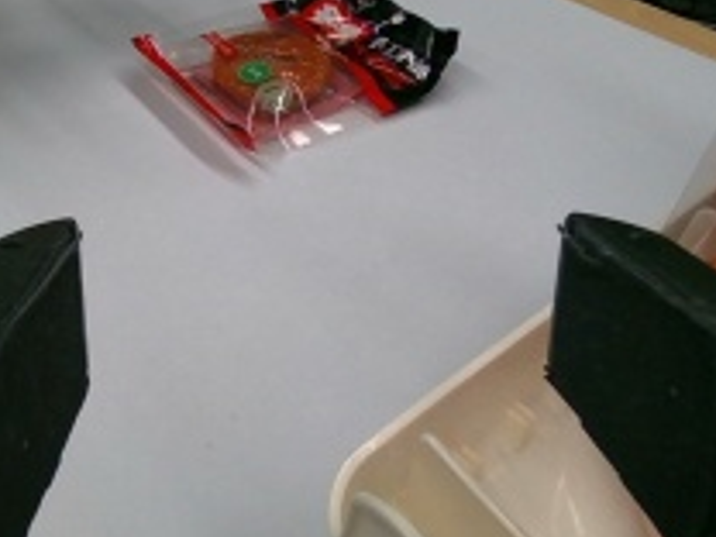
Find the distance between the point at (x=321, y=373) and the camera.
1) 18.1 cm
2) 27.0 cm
2
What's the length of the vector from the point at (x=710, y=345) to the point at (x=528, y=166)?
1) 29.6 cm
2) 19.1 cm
1
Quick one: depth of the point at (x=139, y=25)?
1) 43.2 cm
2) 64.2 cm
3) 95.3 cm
1
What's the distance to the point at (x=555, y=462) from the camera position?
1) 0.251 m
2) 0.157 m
1
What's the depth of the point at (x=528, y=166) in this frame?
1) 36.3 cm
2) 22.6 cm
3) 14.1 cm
1
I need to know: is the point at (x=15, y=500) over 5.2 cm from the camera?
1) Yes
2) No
1
